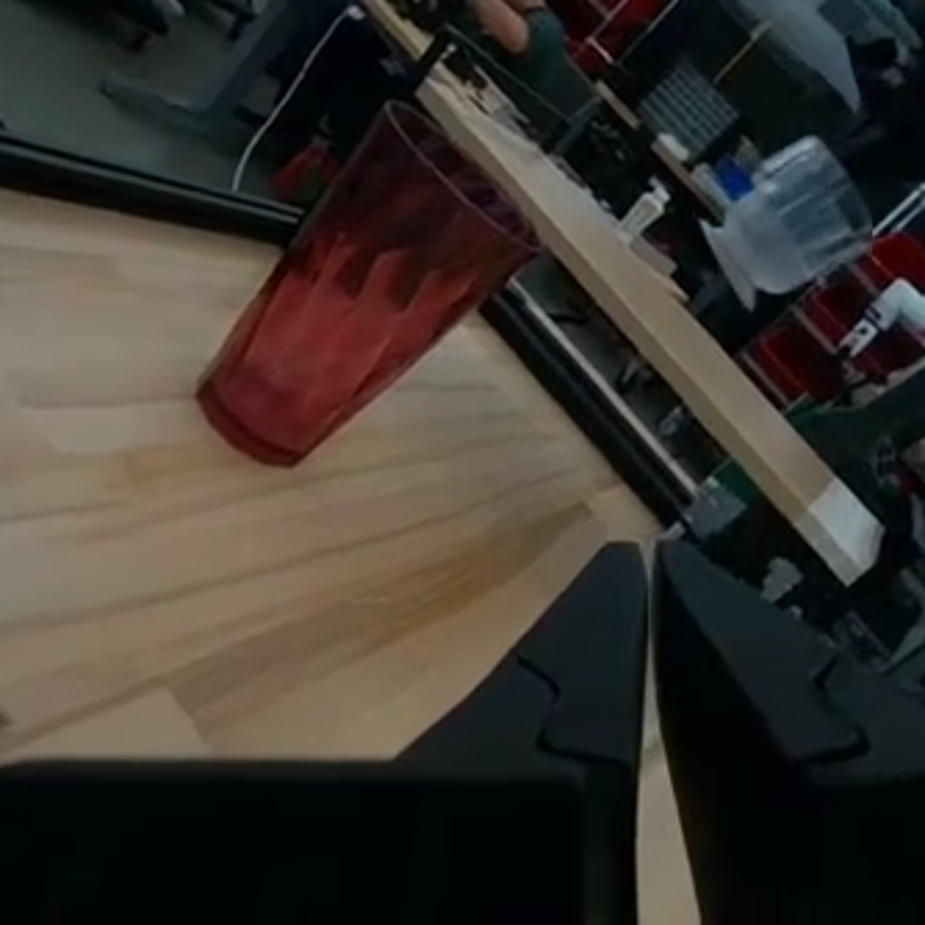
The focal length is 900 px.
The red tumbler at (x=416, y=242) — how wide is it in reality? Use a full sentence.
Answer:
The red tumbler at (x=416, y=242) is approximately 71 millimetres in width.
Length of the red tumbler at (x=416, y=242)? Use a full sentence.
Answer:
The overall length of the red tumbler at (x=416, y=242) works out to 172 millimetres.
